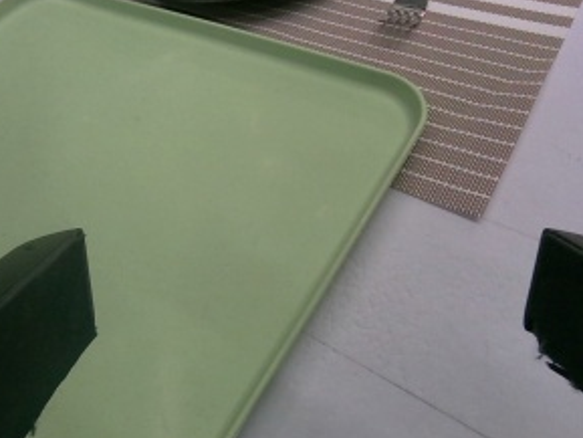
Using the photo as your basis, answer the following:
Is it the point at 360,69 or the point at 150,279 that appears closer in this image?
the point at 150,279

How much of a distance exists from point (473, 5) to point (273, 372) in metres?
0.278

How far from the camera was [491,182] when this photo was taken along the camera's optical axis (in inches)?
8.84

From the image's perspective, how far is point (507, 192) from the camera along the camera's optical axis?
0.731 feet

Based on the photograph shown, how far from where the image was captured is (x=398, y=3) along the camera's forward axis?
12.32 inches

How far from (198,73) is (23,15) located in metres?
0.205

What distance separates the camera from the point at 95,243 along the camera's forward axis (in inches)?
9.07

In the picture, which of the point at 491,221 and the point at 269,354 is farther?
the point at 491,221

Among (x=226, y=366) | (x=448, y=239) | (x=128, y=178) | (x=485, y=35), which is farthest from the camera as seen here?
(x=485, y=35)

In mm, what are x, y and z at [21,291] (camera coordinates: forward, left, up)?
(64, 41, -11)

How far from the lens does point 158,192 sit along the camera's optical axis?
0.245 meters

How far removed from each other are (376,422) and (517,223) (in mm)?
115

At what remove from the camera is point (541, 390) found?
0.569 feet

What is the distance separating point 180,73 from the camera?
298 mm

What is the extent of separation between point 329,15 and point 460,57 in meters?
0.099

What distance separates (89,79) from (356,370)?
0.269 meters

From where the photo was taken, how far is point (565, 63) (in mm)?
267

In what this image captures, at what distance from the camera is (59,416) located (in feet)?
0.599

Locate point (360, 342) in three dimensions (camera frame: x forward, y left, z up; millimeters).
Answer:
(190, -29, -53)

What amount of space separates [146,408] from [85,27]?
30.8 centimetres

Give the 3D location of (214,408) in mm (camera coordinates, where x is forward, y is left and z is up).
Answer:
(178, 32, -78)

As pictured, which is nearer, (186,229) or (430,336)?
(430,336)

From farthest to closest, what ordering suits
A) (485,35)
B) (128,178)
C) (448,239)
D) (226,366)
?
(485,35), (128,178), (448,239), (226,366)
